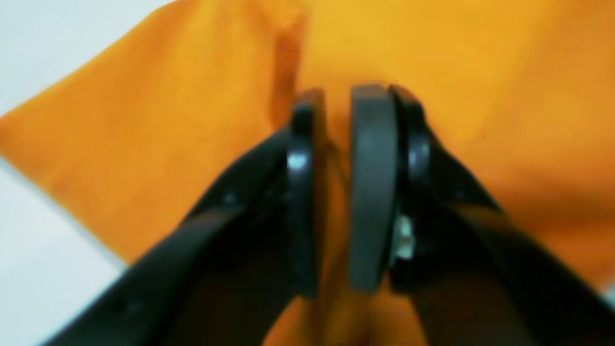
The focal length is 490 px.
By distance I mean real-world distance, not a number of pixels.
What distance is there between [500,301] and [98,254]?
120mm

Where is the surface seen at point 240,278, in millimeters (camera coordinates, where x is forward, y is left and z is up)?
(81, 10, -17)

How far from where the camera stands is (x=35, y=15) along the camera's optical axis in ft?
0.526

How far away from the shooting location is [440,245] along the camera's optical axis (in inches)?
3.33

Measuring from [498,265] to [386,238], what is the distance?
0.107ft

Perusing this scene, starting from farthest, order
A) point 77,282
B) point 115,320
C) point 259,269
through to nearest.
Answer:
point 77,282 → point 259,269 → point 115,320

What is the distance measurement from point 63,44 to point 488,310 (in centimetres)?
15.1

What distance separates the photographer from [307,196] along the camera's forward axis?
9.2cm

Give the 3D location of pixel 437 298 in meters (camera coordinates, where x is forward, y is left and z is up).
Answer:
(0.086, -0.023, -0.022)

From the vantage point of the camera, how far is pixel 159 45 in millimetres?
171

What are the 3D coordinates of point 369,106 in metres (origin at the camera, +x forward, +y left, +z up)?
(0.099, -0.013, 0.014)

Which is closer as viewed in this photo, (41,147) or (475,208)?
(475,208)

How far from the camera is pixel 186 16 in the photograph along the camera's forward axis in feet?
0.583

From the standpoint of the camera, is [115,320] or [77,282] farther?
[77,282]

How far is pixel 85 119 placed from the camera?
0.156 m

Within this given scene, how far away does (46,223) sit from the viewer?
5.70 inches

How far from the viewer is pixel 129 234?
15.2cm

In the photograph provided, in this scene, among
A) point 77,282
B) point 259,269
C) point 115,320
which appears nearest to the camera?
point 115,320

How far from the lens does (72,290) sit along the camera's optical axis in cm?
14.2

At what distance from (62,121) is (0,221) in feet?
0.106

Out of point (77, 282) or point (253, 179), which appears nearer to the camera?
point (253, 179)

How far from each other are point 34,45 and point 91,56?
16mm

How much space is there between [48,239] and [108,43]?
6.6cm
